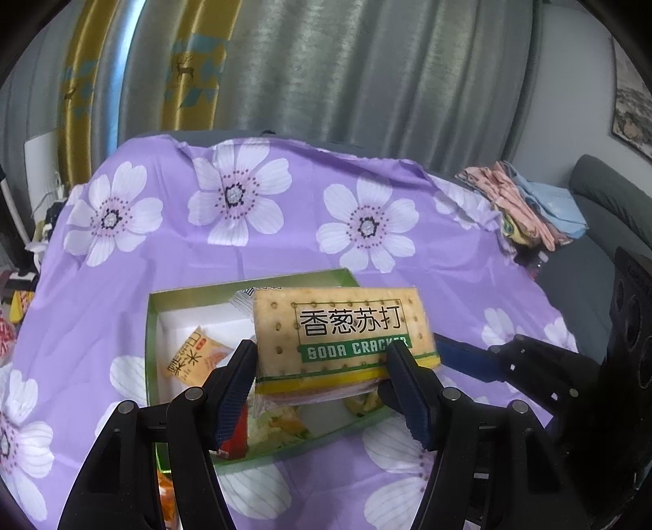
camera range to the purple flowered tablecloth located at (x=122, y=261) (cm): 34.1
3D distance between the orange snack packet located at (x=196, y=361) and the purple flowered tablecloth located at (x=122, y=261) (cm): 27.2
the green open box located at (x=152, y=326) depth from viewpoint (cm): 22.5
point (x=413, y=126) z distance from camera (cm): 89.2
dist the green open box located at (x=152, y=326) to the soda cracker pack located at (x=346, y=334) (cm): 22.5
